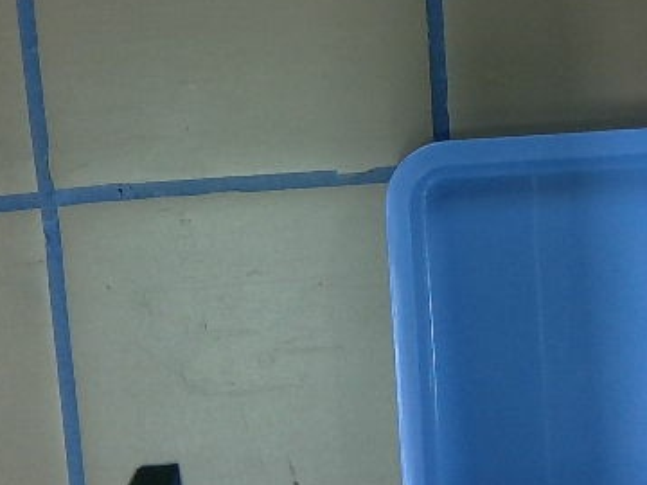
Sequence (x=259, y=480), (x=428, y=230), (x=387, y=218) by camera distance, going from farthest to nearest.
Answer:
(x=259, y=480) > (x=428, y=230) > (x=387, y=218)

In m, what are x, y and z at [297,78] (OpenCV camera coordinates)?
(-0.016, -0.098, 0.492)

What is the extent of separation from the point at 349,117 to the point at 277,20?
71 millimetres

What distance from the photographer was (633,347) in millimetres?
506

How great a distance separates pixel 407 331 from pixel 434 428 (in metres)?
0.07

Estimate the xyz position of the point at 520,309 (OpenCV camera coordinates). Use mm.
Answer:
(120, 41, 506)

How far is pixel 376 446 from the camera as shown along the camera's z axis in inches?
20.77

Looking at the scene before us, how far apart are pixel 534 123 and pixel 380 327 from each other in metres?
0.16

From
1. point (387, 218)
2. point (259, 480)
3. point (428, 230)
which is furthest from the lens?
point (259, 480)

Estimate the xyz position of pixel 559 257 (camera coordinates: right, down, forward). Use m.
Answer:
(0.143, 0.009, 0.499)

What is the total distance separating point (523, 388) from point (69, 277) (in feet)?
0.94

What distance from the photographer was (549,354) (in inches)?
20.06

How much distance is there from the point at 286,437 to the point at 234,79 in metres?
0.22

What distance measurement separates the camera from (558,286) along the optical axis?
0.50 m

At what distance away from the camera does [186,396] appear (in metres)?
0.53

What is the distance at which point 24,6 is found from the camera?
494 millimetres

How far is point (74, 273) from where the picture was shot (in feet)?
1.71

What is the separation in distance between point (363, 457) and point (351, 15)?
10.68 inches

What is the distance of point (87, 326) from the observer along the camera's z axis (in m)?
0.53

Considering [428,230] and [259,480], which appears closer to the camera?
[428,230]

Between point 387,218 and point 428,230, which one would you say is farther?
point 428,230

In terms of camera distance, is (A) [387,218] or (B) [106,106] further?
(B) [106,106]

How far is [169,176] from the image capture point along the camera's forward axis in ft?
1.66
